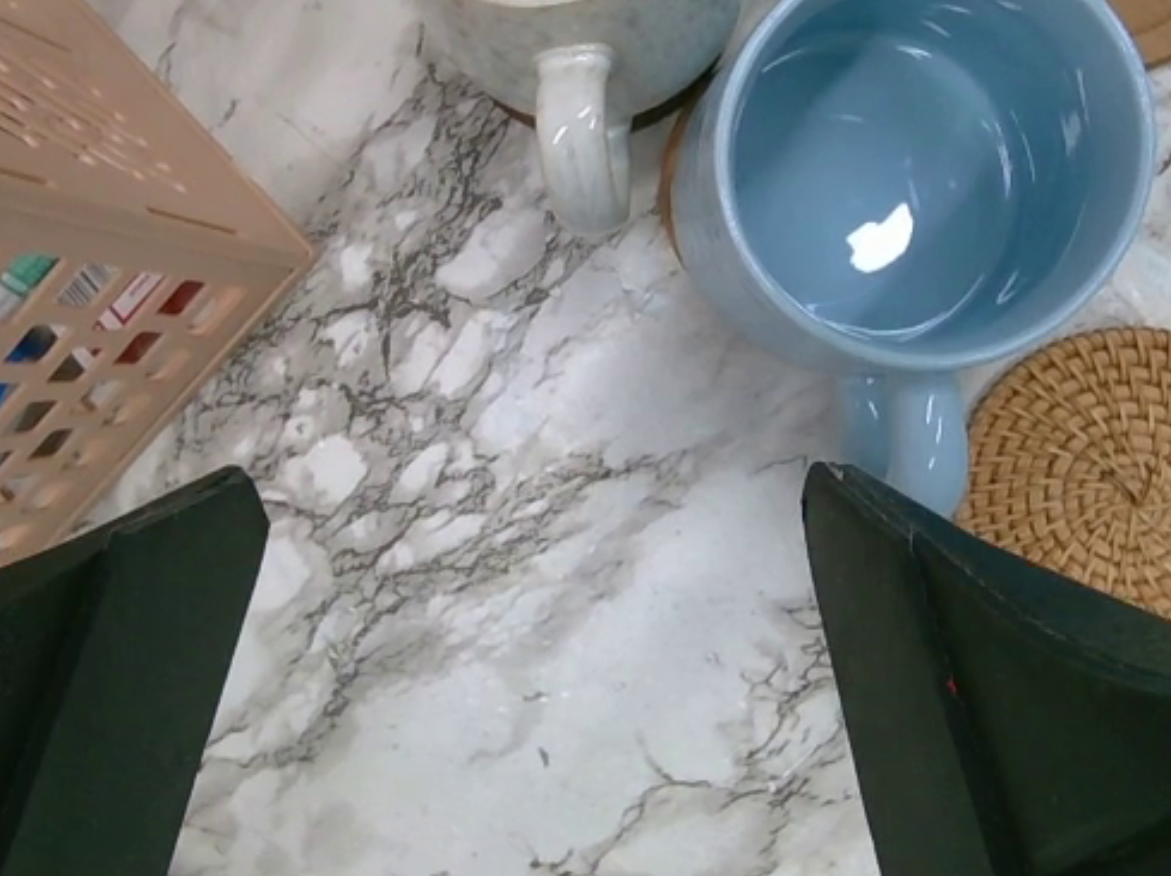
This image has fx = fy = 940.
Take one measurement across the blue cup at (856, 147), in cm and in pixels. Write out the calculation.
Actual size ≈ 8.8 cm
Edge pixels: (731, 64), (1087, 300)
Size in the image = √((1087 − 731)² + (300 − 64)²) = 427 px
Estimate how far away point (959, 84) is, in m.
0.26
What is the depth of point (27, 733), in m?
0.09
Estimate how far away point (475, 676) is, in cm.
30.8
